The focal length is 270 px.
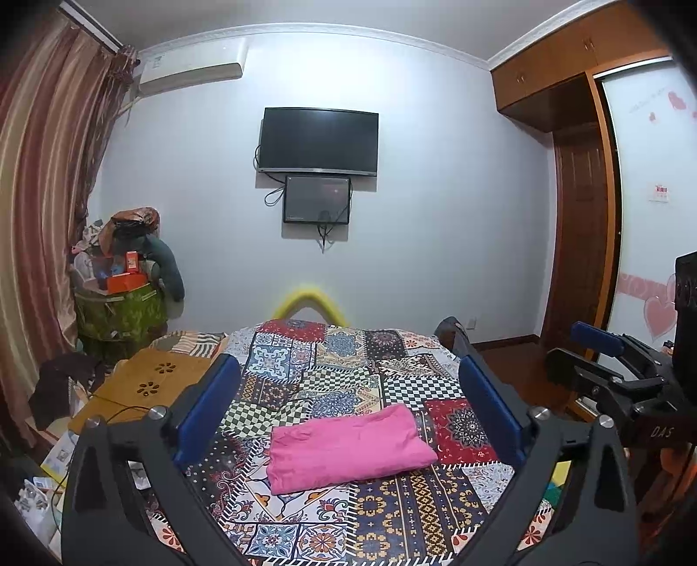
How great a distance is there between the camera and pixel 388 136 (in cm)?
159.9

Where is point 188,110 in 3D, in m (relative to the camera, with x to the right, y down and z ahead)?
(-1.115, -1.188, 1.328)

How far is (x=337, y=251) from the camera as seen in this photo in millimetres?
1702

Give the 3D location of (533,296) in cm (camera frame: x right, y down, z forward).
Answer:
(175.0, 14.7, 209.4)

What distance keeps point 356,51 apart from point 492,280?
6.846 feet

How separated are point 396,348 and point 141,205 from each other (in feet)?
6.053

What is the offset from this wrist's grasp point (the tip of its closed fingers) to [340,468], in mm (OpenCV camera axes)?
(-13, 245, 199)

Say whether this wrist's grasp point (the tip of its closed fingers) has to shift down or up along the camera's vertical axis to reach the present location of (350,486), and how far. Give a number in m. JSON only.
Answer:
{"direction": "down", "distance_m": 0.272}

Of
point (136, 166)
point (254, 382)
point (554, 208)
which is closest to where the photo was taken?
point (254, 382)

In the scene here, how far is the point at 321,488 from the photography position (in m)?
0.314

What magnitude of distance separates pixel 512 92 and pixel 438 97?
0.652 meters

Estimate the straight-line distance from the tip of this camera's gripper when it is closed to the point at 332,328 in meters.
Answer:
0.917

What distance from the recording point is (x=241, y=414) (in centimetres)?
55.9

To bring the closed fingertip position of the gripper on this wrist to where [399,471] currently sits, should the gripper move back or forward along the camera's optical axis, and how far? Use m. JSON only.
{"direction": "forward", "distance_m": 0.195}

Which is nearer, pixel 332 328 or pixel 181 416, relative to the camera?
pixel 181 416

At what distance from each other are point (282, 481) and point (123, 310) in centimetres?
136.2

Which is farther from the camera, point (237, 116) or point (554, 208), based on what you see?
point (554, 208)

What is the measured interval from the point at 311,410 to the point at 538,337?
254.2 cm

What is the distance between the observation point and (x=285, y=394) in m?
0.698

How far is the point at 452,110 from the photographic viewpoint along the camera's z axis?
161.7 centimetres

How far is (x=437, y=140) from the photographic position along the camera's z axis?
165.2 centimetres

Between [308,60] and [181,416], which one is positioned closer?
[181,416]

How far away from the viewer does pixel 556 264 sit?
1.912 m

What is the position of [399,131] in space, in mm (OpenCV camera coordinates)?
(347, -1020, 1601)

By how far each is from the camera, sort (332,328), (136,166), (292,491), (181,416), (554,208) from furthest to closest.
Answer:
(554,208)
(136,166)
(332,328)
(292,491)
(181,416)

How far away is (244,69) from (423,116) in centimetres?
132.8

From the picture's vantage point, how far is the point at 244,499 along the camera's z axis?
11.61 inches
